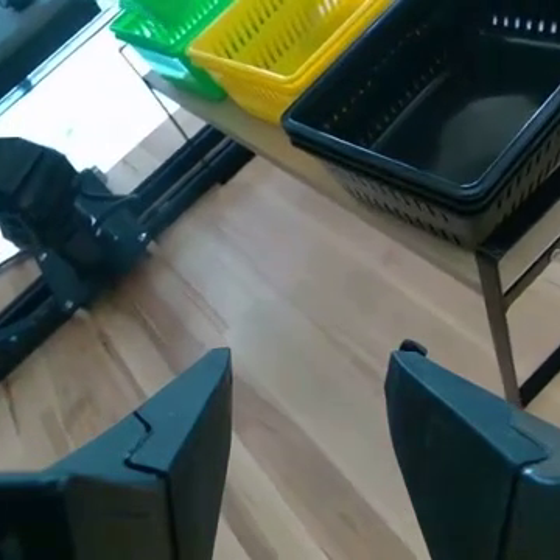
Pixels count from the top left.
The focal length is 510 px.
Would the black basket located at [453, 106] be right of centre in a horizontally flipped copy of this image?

no

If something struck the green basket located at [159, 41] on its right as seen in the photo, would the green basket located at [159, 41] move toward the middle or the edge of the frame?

the edge

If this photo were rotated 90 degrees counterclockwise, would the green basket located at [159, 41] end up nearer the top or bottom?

bottom

